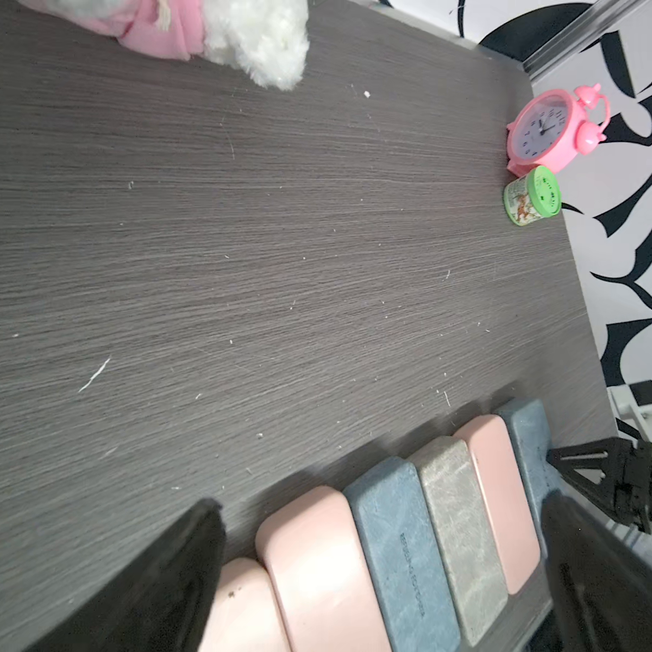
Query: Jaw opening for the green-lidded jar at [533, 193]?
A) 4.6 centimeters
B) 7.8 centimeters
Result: B
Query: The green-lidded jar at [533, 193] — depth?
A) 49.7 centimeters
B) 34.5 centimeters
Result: A
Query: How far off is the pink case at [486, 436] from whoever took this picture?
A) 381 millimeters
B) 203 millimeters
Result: A
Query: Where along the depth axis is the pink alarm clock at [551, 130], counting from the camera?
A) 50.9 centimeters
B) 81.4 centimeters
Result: A
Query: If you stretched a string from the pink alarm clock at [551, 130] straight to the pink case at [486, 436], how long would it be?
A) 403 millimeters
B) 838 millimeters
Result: A
